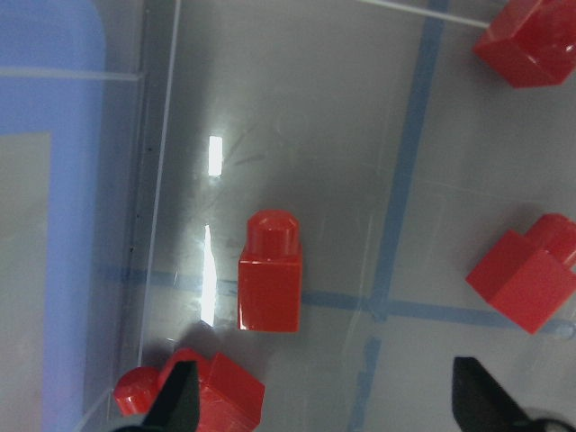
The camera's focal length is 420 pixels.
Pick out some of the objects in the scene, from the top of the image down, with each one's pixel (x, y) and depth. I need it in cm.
- red block: [529, 43], 16.9 cm
- red block: [270, 264], 20.1 cm
- red block: [527, 278], 20.3 cm
- red block: [136, 391], 23.0 cm
- red block: [231, 399], 22.5 cm

